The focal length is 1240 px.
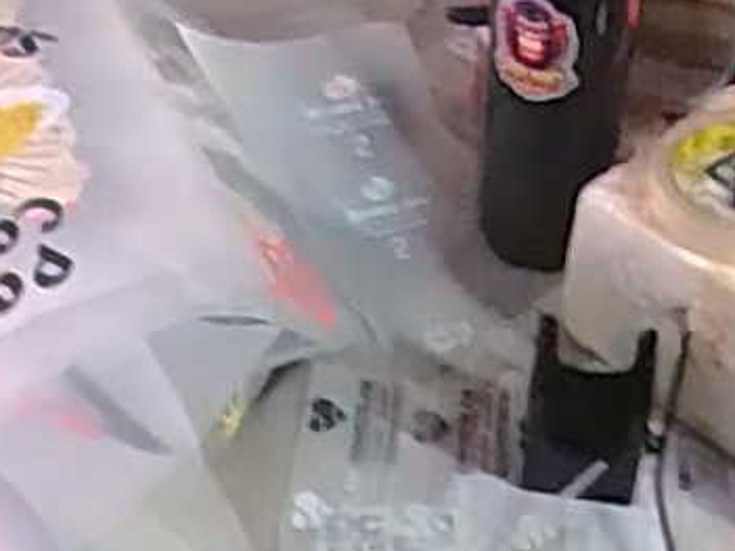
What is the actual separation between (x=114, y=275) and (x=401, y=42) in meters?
0.333

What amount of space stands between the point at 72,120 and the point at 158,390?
0.541 feet

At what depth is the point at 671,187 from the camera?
0.620m

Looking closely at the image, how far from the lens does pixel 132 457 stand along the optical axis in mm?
520

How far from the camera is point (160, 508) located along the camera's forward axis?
0.526 metres

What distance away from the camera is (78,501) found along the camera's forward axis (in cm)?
52.0

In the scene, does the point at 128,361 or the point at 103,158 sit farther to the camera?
the point at 103,158

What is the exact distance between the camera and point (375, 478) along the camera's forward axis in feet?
2.109

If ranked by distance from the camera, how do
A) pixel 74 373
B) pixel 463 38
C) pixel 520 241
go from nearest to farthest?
1. pixel 74 373
2. pixel 520 241
3. pixel 463 38

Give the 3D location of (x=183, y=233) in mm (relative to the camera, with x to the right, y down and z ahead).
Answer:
(-82, -19, 554)

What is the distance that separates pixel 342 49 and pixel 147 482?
325 mm

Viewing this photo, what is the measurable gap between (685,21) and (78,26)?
433 mm

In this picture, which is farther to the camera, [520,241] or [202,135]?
[520,241]

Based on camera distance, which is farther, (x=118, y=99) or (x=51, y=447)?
(x=118, y=99)

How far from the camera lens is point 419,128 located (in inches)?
30.78

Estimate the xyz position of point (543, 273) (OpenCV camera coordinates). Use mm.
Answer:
(107, -1, 758)

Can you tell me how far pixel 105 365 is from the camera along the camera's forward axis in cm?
51.1

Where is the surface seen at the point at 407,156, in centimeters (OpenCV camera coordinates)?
(2.4, -7.3, 76.5)

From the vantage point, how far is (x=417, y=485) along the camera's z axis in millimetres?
642

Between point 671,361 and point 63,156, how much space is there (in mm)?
326

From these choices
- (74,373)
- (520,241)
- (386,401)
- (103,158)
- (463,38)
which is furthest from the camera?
(463,38)

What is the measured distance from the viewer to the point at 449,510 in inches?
24.64

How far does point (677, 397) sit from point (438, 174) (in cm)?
21.6
